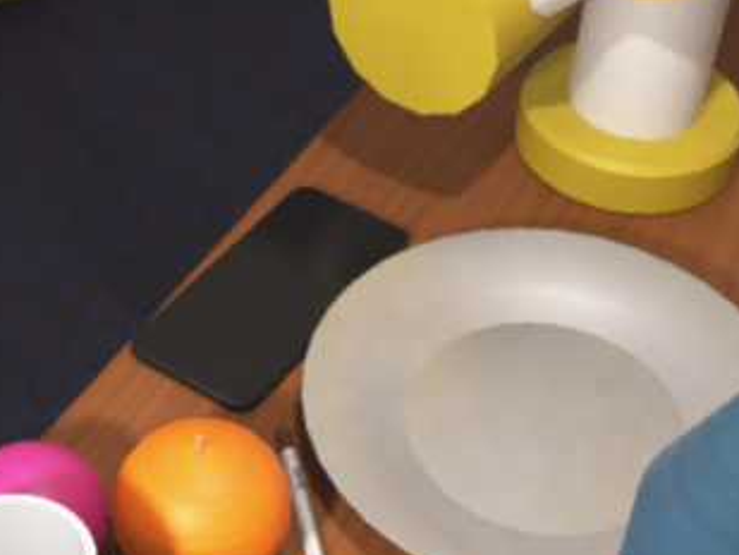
viewer distance to the phone @ column 266, row 297	31 inches
true distance the plate @ column 517, row 398 to the phone @ column 266, row 297	6 inches
the plate @ column 517, row 398 depth value	30 inches
pixel column 163, row 161 camera range	85 inches
range to pixel column 20, row 360	74 inches
line length pixel column 694, row 49 to pixel column 642, row 178	3 inches
pixel column 297, row 261 distance to camera	32 inches
